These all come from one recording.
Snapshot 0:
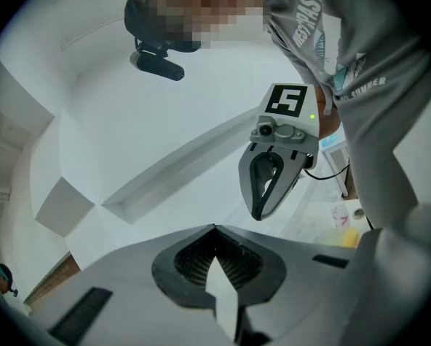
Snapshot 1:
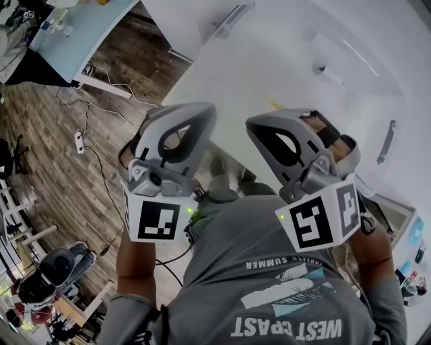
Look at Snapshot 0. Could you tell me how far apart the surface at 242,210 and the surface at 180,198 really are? about 0.359 m
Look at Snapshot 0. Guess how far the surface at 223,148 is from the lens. about 0.651 m
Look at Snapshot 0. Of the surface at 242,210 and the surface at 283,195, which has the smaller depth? the surface at 283,195
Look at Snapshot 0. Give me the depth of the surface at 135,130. about 0.410 m
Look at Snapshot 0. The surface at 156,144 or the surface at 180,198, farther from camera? the surface at 180,198
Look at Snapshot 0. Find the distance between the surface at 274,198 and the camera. about 0.117 m
